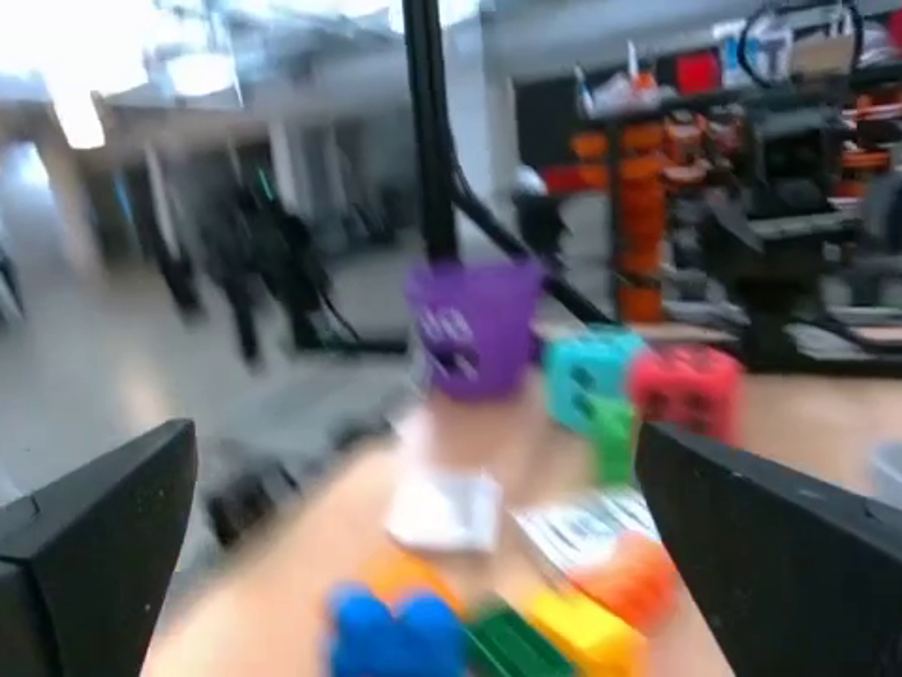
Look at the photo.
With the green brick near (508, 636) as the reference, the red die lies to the right in the picture.
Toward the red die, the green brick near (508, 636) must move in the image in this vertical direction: up.
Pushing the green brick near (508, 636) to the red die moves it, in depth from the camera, farther
